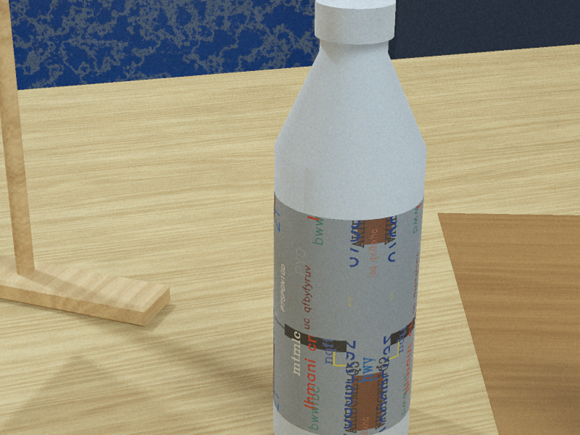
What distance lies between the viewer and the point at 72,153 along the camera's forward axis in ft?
2.573

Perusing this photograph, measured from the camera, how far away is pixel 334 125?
0.388 m

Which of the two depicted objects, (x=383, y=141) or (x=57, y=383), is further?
(x=57, y=383)

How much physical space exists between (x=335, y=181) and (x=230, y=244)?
25.8 cm

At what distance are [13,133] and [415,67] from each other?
552mm

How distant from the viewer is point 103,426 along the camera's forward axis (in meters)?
0.465

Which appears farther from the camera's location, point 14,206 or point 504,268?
point 504,268

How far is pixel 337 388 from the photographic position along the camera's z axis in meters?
0.424

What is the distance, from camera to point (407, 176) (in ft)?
1.301

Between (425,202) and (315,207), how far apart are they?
0.318 metres

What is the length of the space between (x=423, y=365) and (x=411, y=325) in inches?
3.50

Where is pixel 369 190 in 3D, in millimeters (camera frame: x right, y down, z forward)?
(29, -10, 390)

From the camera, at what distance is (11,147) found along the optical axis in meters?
0.543

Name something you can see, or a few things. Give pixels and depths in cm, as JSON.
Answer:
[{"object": "bottle", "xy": [347, 234], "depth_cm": 39.7}]

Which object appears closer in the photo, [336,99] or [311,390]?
[336,99]

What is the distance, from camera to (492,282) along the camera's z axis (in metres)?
0.596

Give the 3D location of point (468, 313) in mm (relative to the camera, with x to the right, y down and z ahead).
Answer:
(96, 51, 562)

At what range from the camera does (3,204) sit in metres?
0.694
